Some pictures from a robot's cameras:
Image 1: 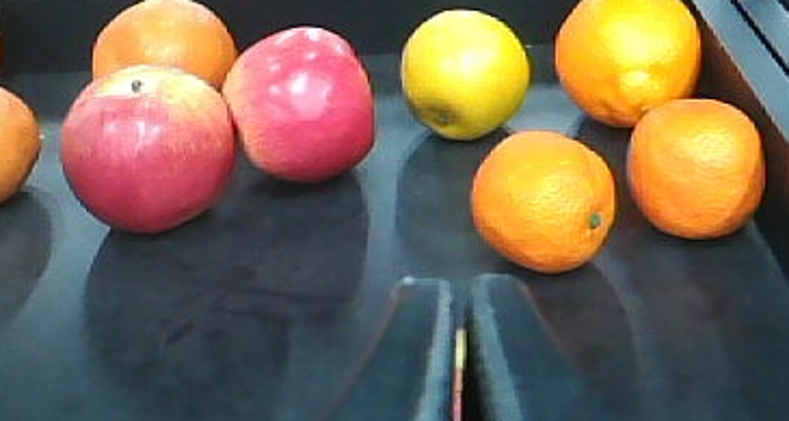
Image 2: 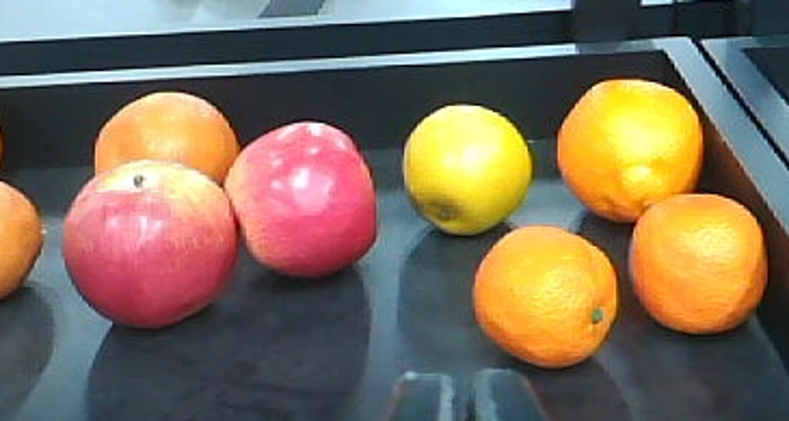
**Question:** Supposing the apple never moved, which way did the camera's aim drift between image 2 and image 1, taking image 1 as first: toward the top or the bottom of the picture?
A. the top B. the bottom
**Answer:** A

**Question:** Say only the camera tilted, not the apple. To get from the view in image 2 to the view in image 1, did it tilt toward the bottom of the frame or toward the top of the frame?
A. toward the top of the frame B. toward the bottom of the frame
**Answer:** B

